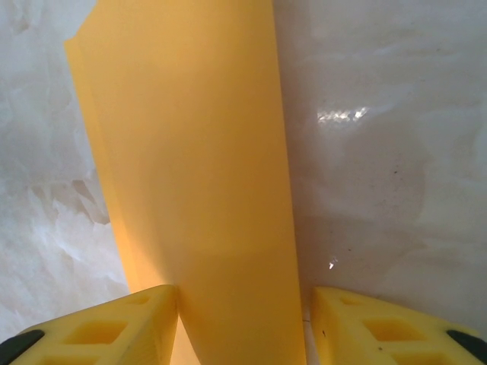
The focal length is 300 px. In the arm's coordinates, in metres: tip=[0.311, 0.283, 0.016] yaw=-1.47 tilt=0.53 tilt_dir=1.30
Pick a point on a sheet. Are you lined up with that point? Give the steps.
Sheet: pixel (198, 152)
Going straight down, the gripper lands at: (255, 287)
Gap right in the picture: about -0.020 m
Gap up in the picture: about 0.044 m
Picture right, in the arm's axes = (cos(yaw), sin(yaw)) = (cos(-1.47), sin(-1.47)) = (0.101, -0.995)
Picture up, in the arm's axes = (-sin(yaw), cos(yaw)) = (0.995, 0.101)
Move = gap right * picture right + gap up * picture up = -0.020 * (0.101, -0.995) + 0.044 * (0.995, 0.101) = (0.042, 0.024) m
Goal = tip + move = (0.311, 0.283) + (0.042, 0.024) = (0.353, 0.307) m
Length of the move = sqrt(0.042^2 + 0.024^2) = 0.048 m
Lined up (within 0.02 m)? 0.048 >= 0.02, so no
